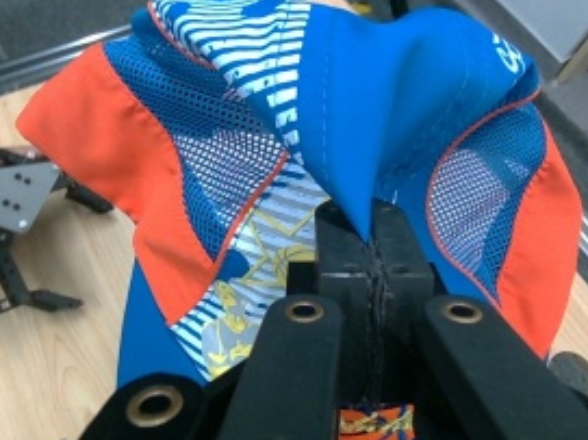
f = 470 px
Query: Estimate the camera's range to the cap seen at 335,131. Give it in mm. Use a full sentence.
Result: In camera coordinates, the cap seen at 335,131 has a depth of 94 millimetres.
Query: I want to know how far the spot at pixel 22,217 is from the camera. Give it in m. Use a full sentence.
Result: Measured from the camera, the spot at pixel 22,217 is 0.340 metres away.
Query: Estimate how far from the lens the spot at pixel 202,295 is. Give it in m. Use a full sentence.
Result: The distance between the lens and the spot at pixel 202,295 is 0.135 metres.
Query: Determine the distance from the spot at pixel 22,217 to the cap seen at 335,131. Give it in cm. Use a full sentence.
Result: Measured in 3D, the distance from the spot at pixel 22,217 to the cap seen at 335,131 is 31.7 centimetres.
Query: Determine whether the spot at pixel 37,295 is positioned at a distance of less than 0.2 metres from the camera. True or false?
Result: False
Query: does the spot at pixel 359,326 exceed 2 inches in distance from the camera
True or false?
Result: True
